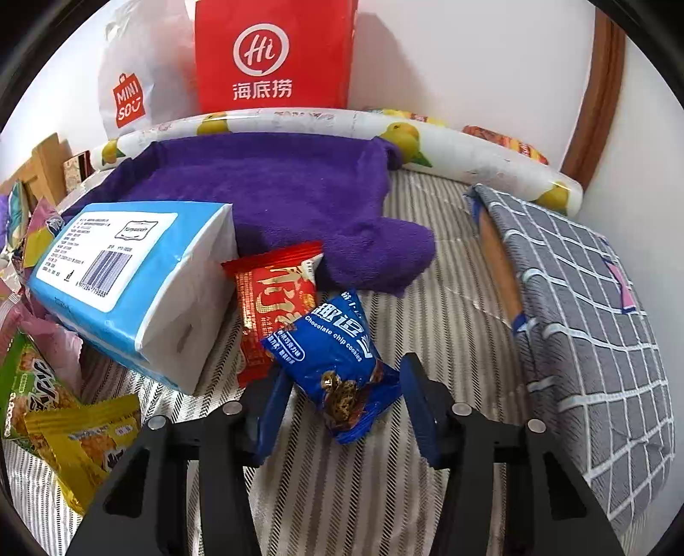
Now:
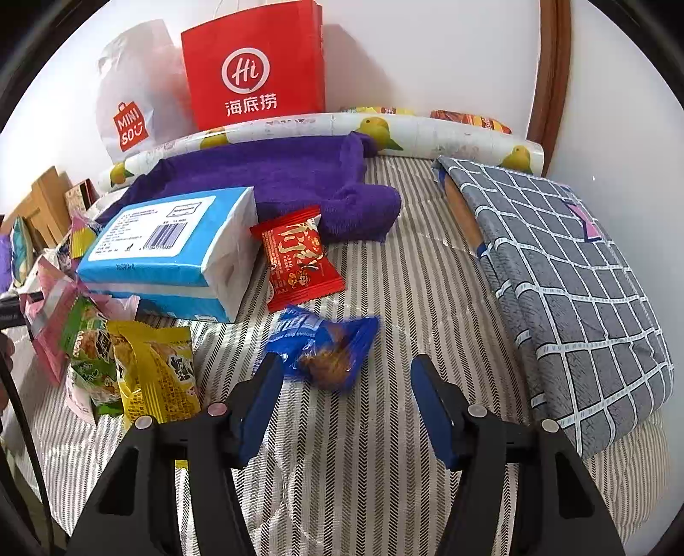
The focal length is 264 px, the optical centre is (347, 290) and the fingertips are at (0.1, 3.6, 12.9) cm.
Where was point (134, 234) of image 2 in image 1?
[78, 255]
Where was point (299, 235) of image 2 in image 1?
[287, 287]
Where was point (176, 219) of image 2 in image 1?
[123, 245]
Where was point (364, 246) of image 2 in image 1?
[375, 301]
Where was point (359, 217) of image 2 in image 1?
[374, 267]
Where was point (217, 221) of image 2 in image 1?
[169, 261]
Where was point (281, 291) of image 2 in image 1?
[255, 363]
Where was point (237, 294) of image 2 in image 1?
[196, 359]
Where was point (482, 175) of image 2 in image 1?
[526, 218]
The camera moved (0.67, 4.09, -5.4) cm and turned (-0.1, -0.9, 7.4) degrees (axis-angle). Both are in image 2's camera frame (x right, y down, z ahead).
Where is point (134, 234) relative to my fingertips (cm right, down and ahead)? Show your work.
Same point in image 1: (78, 255)
Lens distortion: too large to triangulate
Depth ~ 14.3 cm
Right of the camera ~ -15.7 cm
Down from the camera ~ -4.1 cm
From the fingertips = (right, down, depth) - fingertips = (-15.7, -4.1, 14.3) - (0.1, 3.6, 12.9) = (-15.8, -7.7, 1.4) cm
Between the fingers? no
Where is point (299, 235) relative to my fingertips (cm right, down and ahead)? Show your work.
Same point in image 1: (287, 287)
Lens distortion: small
Without the rotation = (287, 287) rotated by (0.1, 0.9, -7.4) degrees = (291, 294)
Shift in y = 294 - 235 = 59 px
Pixels from centre = 294 - 290 = 4 px
Depth = (focal length * move down - pixels from centre * move ahead) / shift = (264 * 4.09 - 4 * (-5.4)) / 59 = (1079.76 - (-21.6)) / 59 = 1101.36 / 59 = 18.7 cm
Right of the camera ~ -3.5 cm
Down from the camera ~ -4.0 cm
From the fingertips = (right, down, depth) - fingertips = (-3.5, -4.0, 18.7) - (0.1, 3.6, 12.9) = (-3.6, -7.6, 5.8) cm
Between the fingers? no
